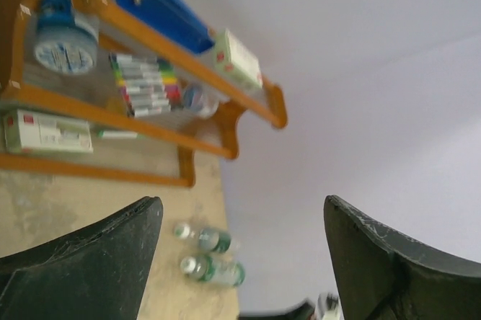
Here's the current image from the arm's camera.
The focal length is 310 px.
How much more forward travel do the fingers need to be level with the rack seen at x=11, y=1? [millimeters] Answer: 268 mm
